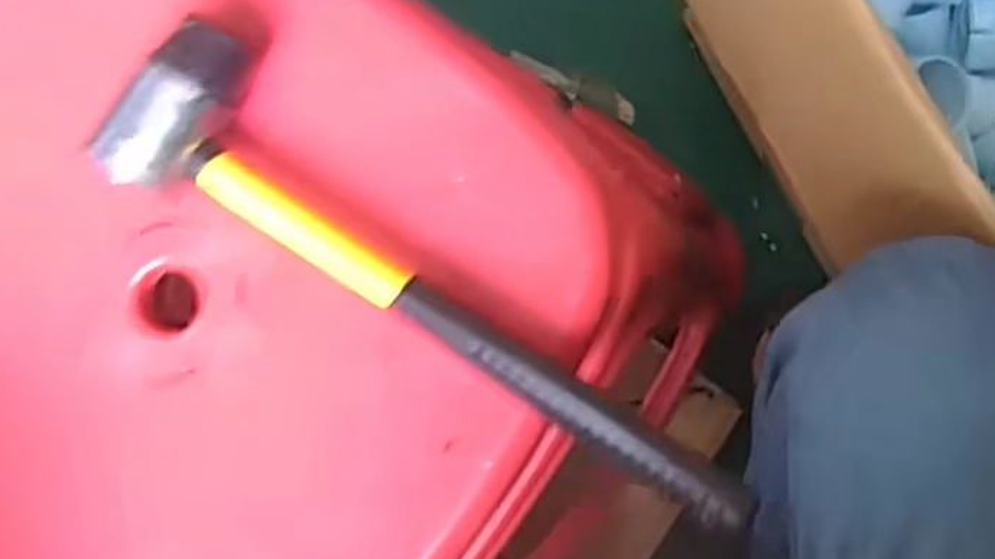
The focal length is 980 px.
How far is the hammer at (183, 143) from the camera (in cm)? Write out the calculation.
Edges: (102, 125), (750, 501)
Physical span across the view ≈ 24.9 cm
Span in pixels = sqrt((750 - 102)^2 + (501 - 125)^2) = 749 px
Depth = focal length * physical span / span in pixels = 980 * 24.9 / 749 = 32.6 cm
